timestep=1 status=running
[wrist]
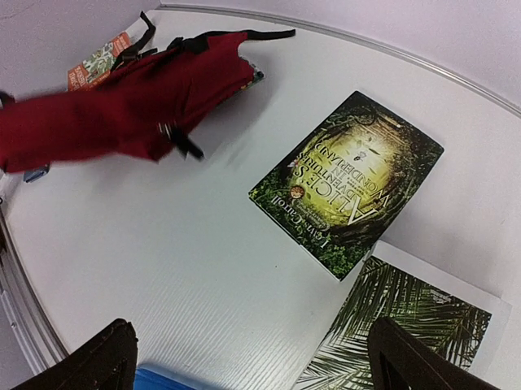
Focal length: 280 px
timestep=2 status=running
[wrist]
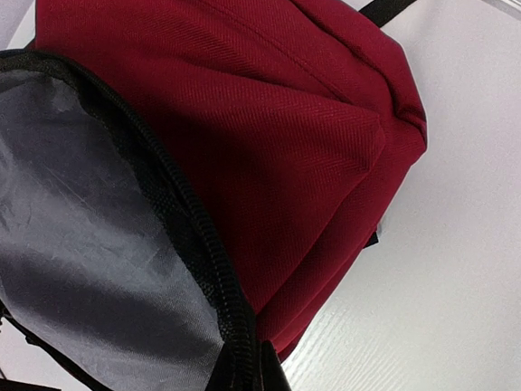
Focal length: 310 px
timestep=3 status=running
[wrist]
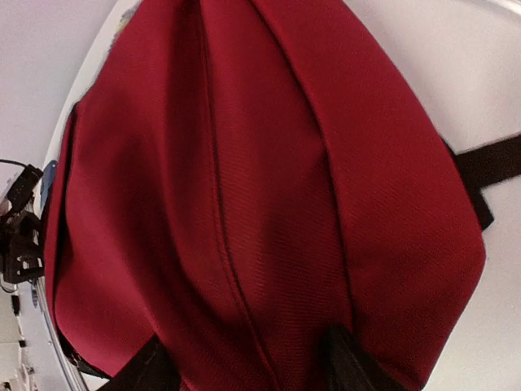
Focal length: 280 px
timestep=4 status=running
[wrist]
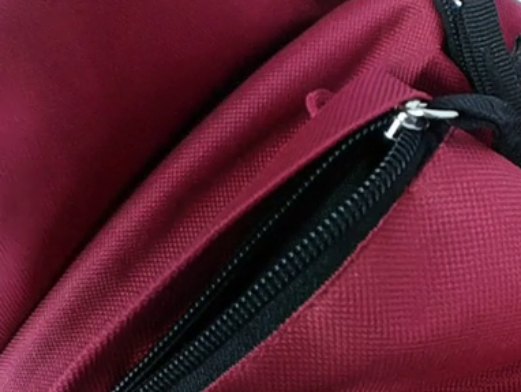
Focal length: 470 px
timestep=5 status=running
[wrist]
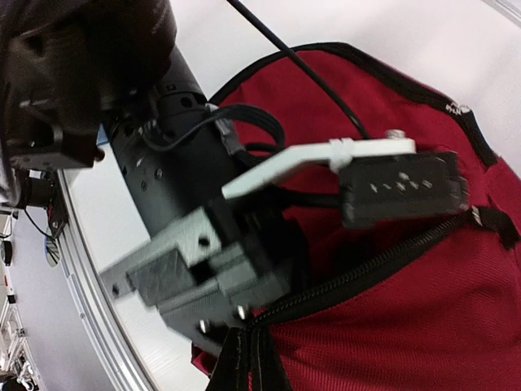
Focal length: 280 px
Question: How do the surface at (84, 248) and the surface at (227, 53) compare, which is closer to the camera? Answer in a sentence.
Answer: Between the surface at (84, 248) and the surface at (227, 53), the one more in the foreground is the surface at (227, 53).

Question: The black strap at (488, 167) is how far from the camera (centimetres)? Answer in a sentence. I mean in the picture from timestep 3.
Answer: The black strap at (488, 167) lies at roughly 12.9 cm from the camera.

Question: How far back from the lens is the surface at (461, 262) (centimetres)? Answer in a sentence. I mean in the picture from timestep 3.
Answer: The surface at (461, 262) lies at roughly 8.9 cm from the camera.

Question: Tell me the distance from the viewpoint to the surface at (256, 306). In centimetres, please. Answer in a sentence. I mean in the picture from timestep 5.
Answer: The depth of the surface at (256, 306) is 9.6 cm.

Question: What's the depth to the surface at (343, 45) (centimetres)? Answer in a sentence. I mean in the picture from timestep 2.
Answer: Judging by eye, the surface at (343, 45) is 13.9 cm from the camera.

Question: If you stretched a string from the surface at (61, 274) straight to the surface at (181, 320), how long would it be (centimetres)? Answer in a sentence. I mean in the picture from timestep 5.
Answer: Going straight from the surface at (61, 274) to the surface at (181, 320) covers 53.2 cm.

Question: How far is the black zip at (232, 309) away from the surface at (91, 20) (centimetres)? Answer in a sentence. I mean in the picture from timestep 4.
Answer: The black zip at (232, 309) and the surface at (91, 20) are 7.6 cm apart.

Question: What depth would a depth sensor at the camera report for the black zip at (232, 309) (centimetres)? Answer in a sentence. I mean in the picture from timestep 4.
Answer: Measured from the camera, the black zip at (232, 309) is 8.9 cm away.

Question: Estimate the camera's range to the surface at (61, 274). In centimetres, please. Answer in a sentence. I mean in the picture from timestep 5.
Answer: From where the picture was taken, the surface at (61, 274) is about 47.2 cm away.

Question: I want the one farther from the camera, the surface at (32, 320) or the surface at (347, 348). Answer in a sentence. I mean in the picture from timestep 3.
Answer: Looking at the surface at (32, 320) and the surface at (347, 348), the one further back is the surface at (32, 320).

